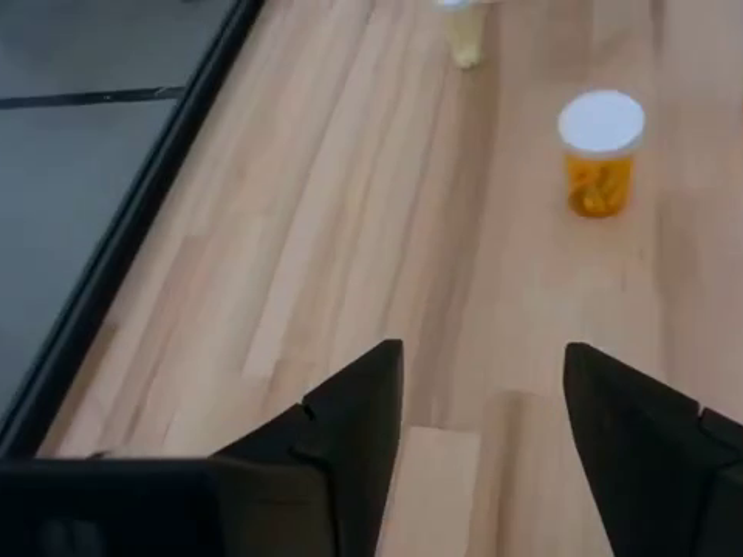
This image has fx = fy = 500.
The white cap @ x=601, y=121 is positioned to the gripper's right.
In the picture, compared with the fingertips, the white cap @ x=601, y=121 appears higher.
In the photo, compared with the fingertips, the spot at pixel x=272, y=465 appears lower.
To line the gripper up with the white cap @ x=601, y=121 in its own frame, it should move 73 millimeters to the right and 46 millimeters up.
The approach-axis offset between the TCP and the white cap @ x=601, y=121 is 190 millimeters.
